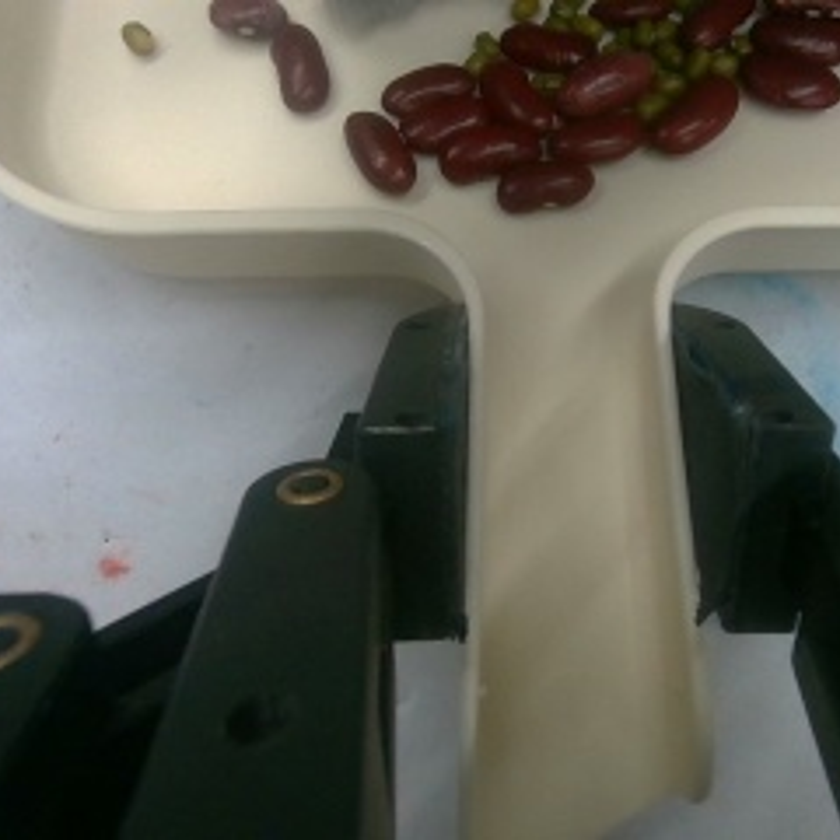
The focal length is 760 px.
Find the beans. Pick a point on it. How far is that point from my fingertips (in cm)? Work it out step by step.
Where the fingertips would meet: at (558, 387), depth ≈ 10.8 cm
Beans: at (572, 96), depth ≈ 11.2 cm
Ahead = object depth - fingertip depth = 11.2 - 10.8 = 0.4 cm
Right of the fingertips ≈ 0.2 cm
Down from the fingertips ≈ -4.3 cm
Straight-line distance = √(ahead² + right² + down²) = √(0.4² + 0.2² + (-4.3)²) = 4.3 cm
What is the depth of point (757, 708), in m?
0.111
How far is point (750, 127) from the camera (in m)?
0.117
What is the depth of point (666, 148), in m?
0.112
